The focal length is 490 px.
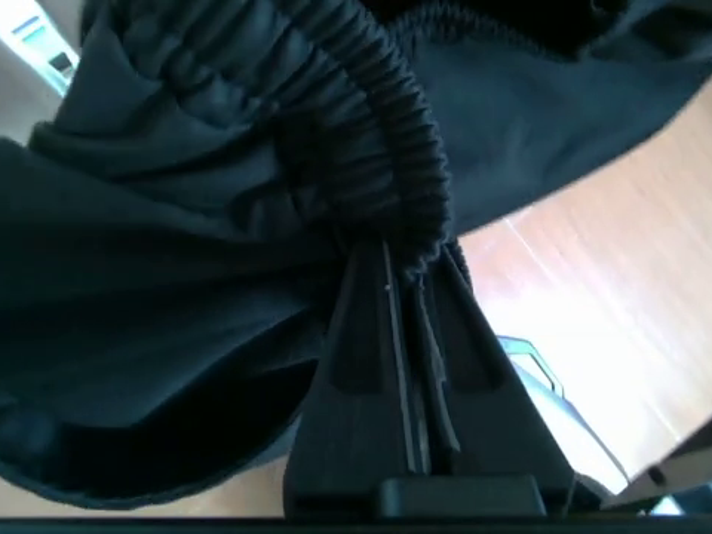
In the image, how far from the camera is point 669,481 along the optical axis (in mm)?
386

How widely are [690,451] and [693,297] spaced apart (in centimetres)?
114.9

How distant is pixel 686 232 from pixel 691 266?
97mm

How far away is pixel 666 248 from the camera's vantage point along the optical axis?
4.361ft

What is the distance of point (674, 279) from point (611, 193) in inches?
11.75

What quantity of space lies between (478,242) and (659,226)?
1.756 ft

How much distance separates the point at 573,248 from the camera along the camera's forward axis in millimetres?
1298

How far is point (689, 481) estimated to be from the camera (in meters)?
0.37

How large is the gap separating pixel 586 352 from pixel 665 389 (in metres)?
0.25

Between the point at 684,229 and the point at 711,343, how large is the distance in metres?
0.33

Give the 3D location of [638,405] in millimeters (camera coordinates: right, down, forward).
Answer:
(764, 376, 1288)

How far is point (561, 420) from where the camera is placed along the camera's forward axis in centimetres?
95.0

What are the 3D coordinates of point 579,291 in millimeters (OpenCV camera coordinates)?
(603, 66, 1294)

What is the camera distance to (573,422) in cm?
96.3

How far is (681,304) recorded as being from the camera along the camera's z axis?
132.3 centimetres

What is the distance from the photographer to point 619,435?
1.28 m

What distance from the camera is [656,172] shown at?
1340mm

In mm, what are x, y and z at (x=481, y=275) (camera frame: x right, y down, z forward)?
(328, 21, 1260)
